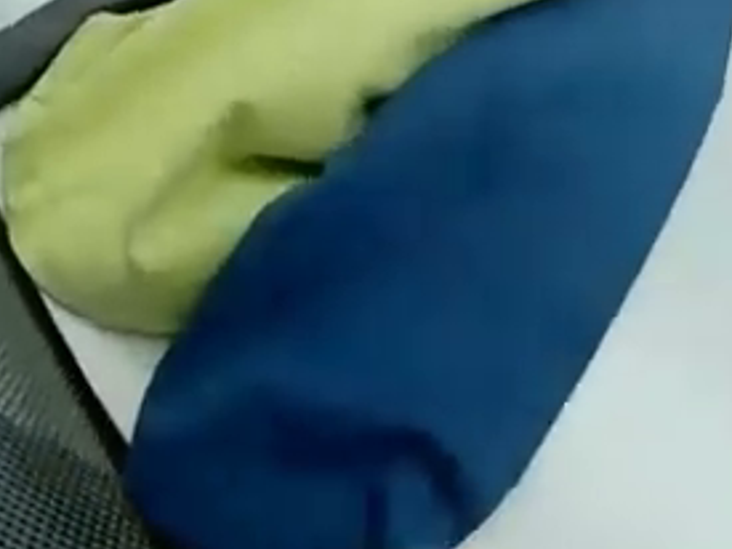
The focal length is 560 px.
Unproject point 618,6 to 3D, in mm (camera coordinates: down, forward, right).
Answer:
(-100, 175, 91)

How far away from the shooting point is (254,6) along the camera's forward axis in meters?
0.20

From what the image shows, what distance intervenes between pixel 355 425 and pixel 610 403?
0.215 feet

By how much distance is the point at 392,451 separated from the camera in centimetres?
12.2

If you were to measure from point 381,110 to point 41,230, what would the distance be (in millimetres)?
117

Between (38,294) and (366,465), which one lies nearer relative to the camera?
(366,465)

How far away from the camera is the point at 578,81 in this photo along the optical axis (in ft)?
0.51

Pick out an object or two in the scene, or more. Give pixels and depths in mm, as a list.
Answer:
- garment (421, 185): 139 mm

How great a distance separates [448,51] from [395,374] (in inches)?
3.61

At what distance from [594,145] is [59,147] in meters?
0.18

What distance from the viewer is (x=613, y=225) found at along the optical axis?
0.484ft

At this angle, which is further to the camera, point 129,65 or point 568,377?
point 129,65

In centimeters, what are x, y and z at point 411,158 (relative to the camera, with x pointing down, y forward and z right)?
(-2.9, 13.9, 1.1)

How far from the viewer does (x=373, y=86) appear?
0.14m

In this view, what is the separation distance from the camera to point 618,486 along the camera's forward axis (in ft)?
0.40

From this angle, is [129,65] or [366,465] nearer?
[366,465]

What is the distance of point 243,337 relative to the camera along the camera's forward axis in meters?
0.13

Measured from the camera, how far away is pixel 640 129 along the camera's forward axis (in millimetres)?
158
